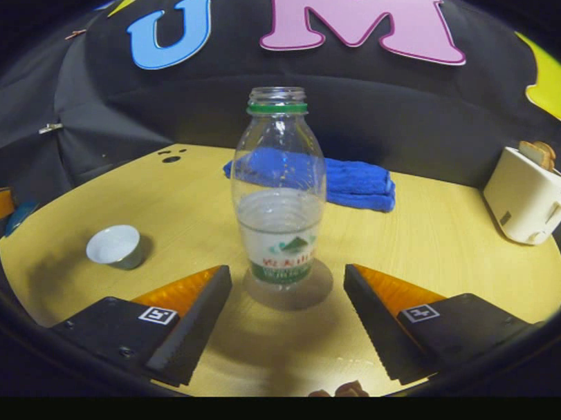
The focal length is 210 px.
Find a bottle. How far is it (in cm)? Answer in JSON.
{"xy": [277, 174], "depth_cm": 12.1}
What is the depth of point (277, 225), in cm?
13.2
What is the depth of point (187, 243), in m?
0.24
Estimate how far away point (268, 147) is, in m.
0.12
